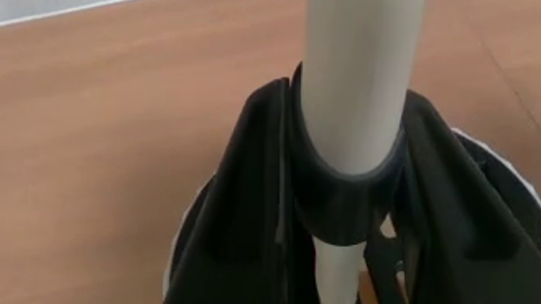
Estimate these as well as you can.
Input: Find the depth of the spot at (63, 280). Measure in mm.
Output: 404 millimetres
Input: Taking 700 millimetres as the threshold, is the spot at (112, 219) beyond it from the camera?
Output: No
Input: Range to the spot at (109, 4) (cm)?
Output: 61.9 centimetres
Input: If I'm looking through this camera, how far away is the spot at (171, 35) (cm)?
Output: 57.0 centimetres
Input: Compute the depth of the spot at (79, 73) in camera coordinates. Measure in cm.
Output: 54.5 centimetres
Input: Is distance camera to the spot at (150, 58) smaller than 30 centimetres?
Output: No
